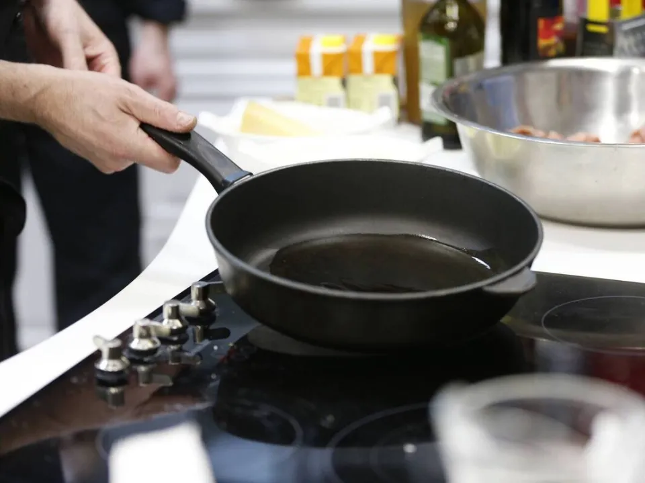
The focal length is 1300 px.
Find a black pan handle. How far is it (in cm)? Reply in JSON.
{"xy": [199, 155], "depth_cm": 112.5}
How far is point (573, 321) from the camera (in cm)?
106.9
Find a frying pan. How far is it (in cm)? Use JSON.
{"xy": [364, 248], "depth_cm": 114.9}
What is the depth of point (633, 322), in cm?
106.8
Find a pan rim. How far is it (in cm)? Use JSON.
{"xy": [374, 295], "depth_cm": 93.2}
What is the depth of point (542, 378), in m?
0.987
